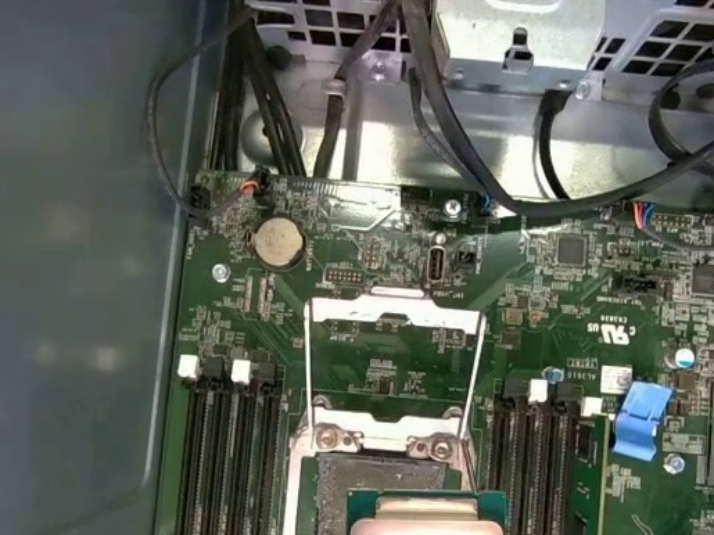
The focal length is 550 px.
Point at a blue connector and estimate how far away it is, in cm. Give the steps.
Pixel: (639, 416)
Edges: (630, 456), (650, 382)
Apparent size = √((650 − 630)² + (456 − 382)²) = 77 px
Real size ≈ 3.1 cm
Distance from the camera = focal length × real size / apparent size = 550 × 3.1 / 77 = 22.1 cm
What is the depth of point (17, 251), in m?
0.13
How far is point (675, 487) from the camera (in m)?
0.23
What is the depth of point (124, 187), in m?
0.18
